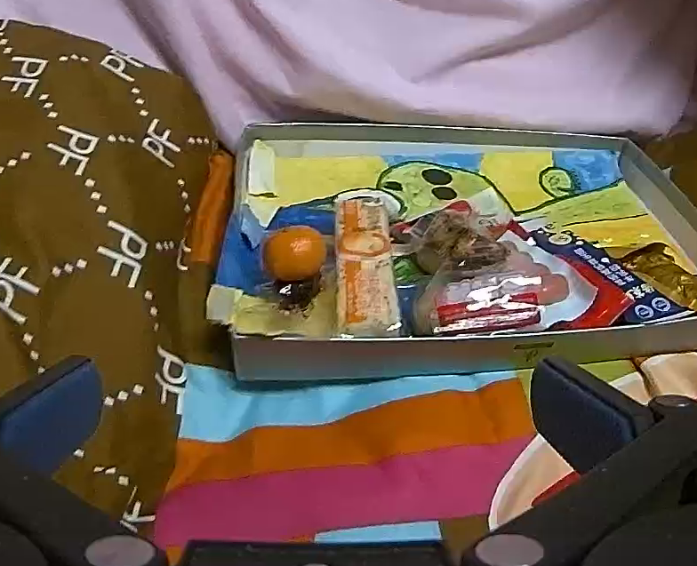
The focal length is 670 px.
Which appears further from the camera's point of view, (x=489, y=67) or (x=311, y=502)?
(x=489, y=67)

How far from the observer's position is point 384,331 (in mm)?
369

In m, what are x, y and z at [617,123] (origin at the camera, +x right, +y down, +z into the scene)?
(0.258, -0.146, 0.587)

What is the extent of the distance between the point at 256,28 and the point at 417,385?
12.63 inches

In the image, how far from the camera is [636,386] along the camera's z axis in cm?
38.1

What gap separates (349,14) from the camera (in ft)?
1.75

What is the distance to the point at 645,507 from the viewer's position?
0.07m

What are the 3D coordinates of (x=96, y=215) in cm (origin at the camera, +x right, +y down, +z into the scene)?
(-14.1, -3.6, 35.4)

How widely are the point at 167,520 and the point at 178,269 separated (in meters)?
0.17

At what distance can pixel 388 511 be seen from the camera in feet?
1.03

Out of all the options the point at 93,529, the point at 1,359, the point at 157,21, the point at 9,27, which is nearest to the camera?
the point at 93,529

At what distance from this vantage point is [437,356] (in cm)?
37.2

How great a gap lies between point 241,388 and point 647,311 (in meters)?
0.25

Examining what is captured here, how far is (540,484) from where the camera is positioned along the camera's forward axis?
1.117 feet

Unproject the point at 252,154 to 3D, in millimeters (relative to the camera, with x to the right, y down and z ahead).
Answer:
(-78, -104, 529)

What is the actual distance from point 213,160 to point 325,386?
0.712 feet

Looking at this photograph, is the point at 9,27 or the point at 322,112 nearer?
the point at 9,27

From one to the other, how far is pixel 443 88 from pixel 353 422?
0.32 meters

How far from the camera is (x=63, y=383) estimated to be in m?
0.12

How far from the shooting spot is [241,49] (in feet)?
1.70

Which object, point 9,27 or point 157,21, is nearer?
point 9,27

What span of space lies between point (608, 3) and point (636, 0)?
0.131 feet

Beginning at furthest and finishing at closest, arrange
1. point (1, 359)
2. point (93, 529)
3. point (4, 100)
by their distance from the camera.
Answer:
point (4, 100) > point (1, 359) > point (93, 529)
